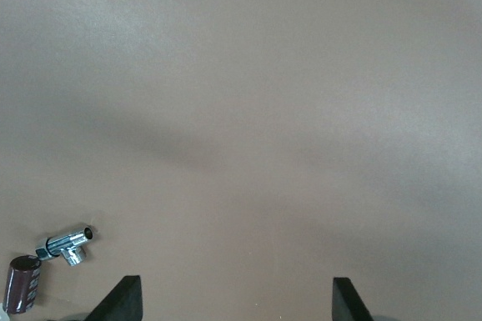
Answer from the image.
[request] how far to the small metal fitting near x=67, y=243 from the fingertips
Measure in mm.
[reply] The gap is 276 millimetres.
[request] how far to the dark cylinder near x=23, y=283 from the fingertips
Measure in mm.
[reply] The gap is 326 millimetres.
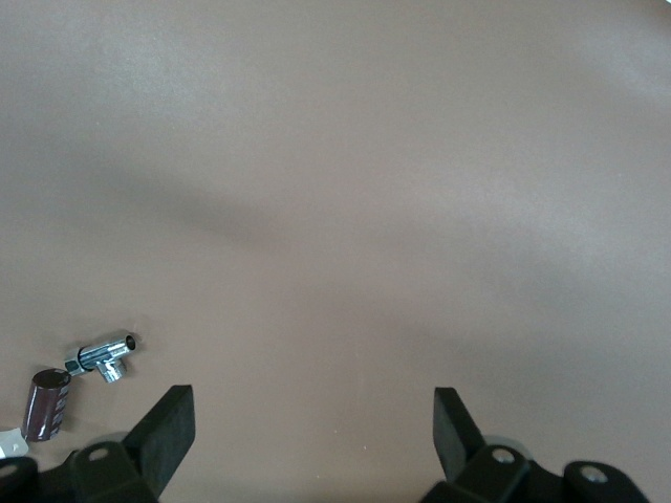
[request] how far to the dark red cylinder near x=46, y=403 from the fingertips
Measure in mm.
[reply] The gap is 334 millimetres.
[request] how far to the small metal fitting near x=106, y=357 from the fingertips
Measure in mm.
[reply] The gap is 282 millimetres.
